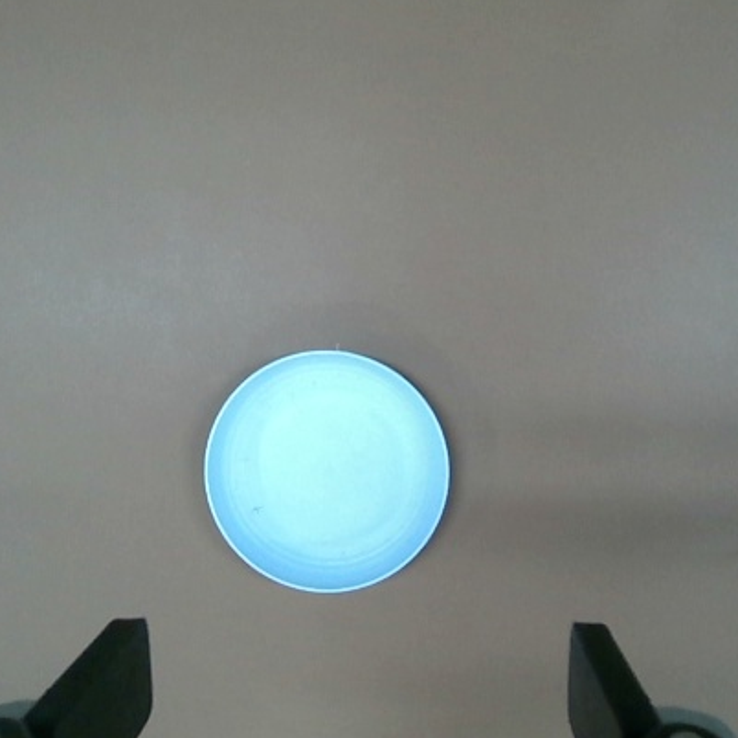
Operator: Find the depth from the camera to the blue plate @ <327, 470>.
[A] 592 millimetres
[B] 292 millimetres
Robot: A
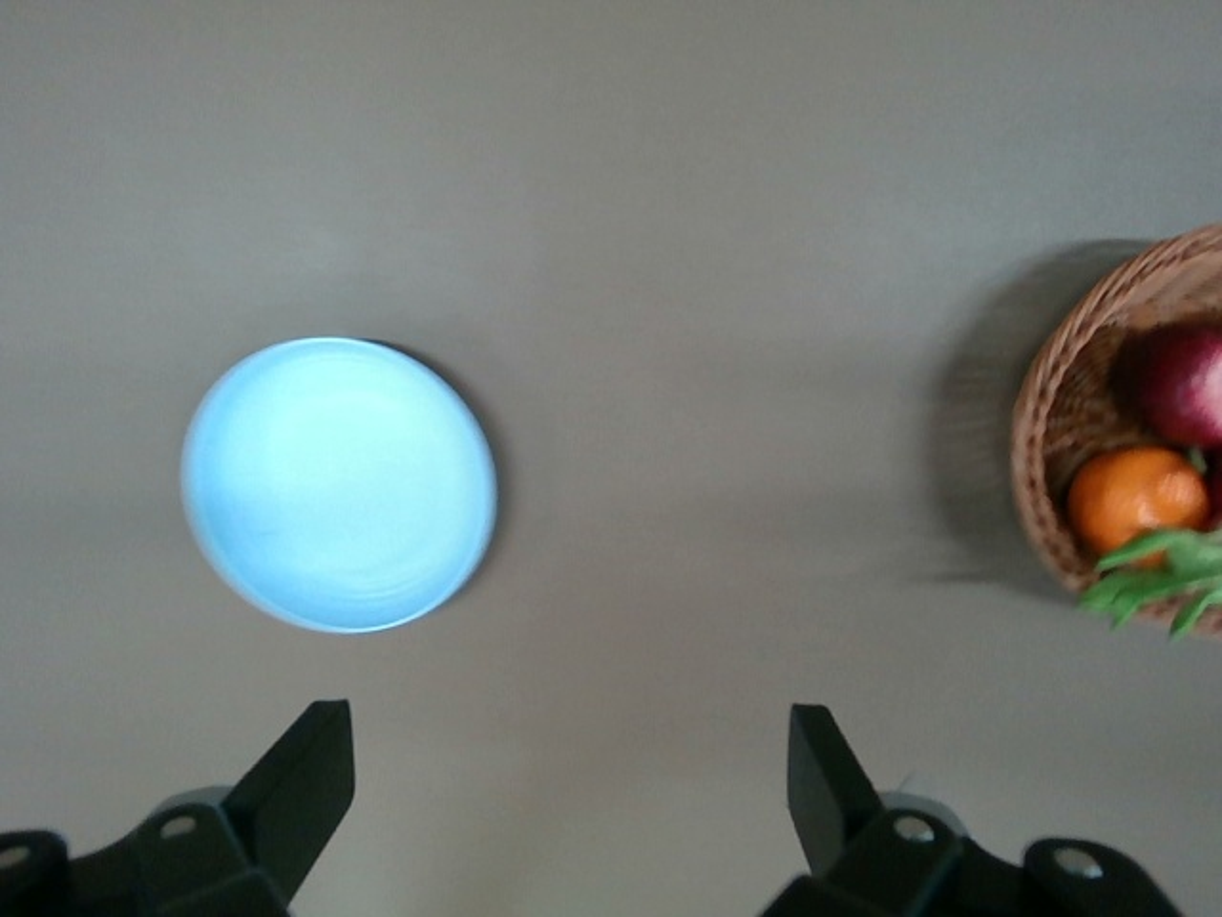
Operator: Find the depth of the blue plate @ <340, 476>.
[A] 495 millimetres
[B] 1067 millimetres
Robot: A
